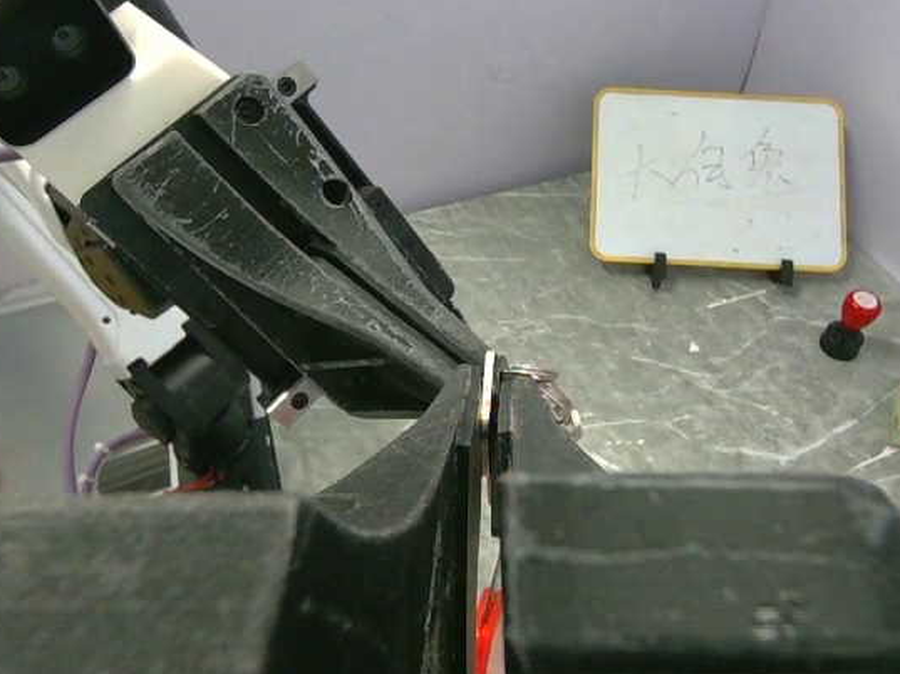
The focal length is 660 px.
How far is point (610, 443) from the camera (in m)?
0.623
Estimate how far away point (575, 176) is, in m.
0.913
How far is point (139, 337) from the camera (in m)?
0.483
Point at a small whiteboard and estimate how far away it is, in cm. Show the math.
Pixel: (706, 178)
Edges: (593, 174), (844, 186)
Size in pixels = √((844 - 593)² + (186 - 174)²) = 251 px
True size ≈ 29.8 cm
Depth = focal length × true size / size in pixels = 660 × 29.8 / 251 = 78.4 cm
